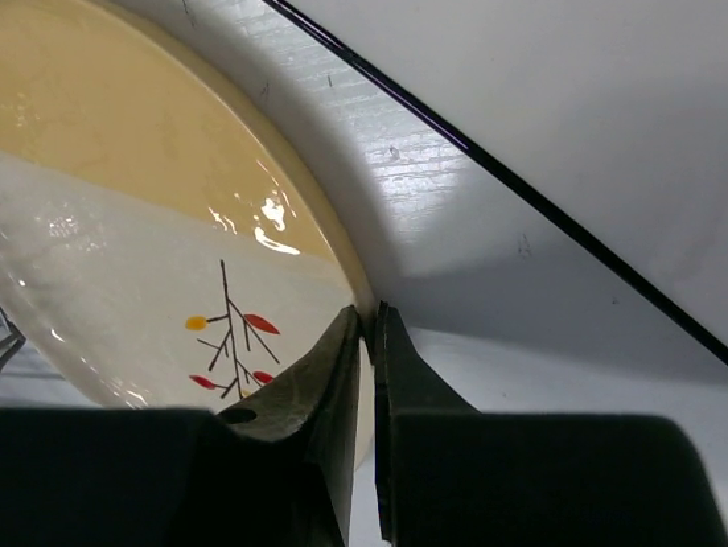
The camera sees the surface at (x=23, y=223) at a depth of 21.4 centimetres.
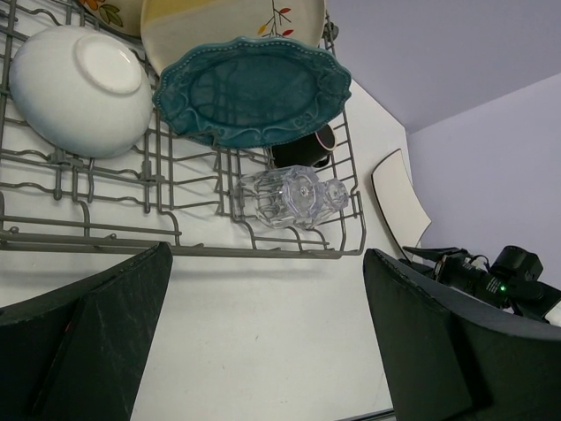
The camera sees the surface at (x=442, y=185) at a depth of 93.4 centimetres.
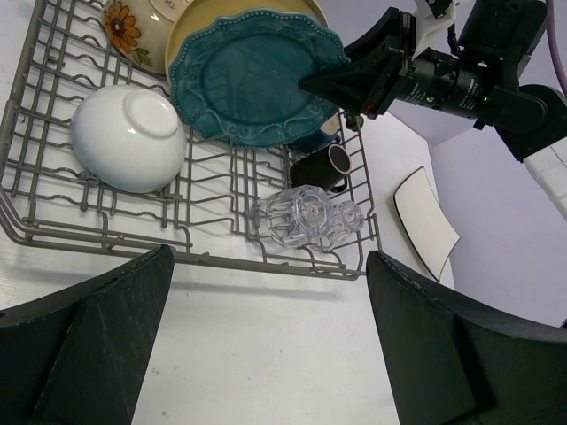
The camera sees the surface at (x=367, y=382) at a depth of 53.6 centimetres.
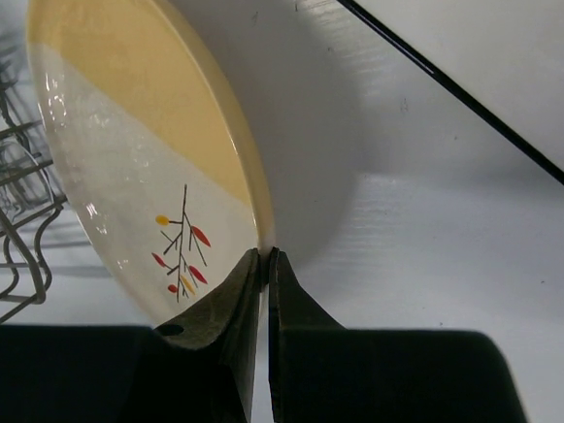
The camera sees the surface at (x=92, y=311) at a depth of 39.2 centimetres.
